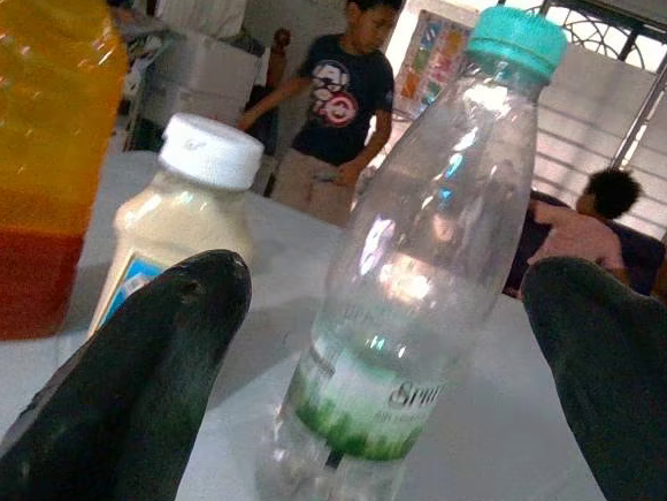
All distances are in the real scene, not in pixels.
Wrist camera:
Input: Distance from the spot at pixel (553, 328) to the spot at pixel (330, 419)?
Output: 0.097 m
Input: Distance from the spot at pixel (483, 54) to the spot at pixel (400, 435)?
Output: 0.130 m
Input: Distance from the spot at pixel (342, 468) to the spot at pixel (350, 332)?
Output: 0.051 m
